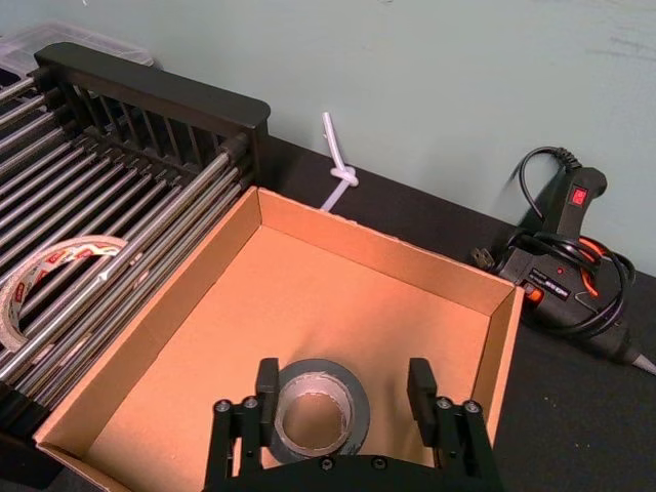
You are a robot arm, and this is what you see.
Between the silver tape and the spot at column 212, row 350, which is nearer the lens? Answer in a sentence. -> The silver tape is closest.
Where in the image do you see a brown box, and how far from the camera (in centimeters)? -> column 308, row 292, 29.1 centimeters
